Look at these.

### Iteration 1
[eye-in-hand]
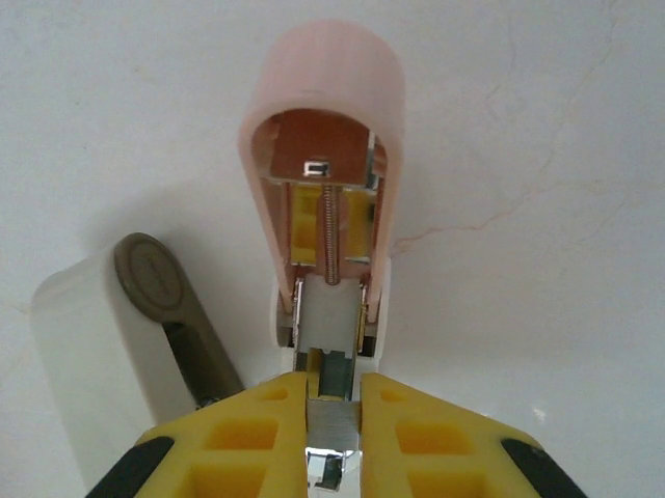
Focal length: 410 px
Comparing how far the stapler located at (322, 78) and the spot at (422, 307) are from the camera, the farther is the spot at (422, 307).

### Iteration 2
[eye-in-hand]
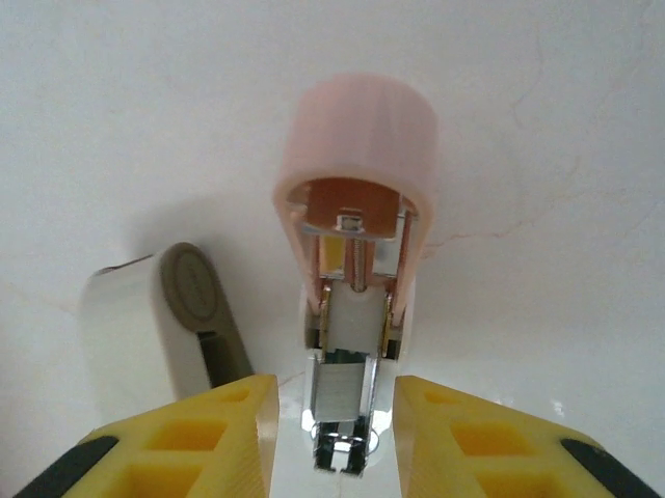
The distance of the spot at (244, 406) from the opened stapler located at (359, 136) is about 52 millimeters.
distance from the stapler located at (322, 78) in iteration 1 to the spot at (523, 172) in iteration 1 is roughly 79 millimeters
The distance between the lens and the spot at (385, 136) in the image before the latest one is 55 millimeters.
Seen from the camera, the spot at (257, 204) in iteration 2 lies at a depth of 122 millimeters.
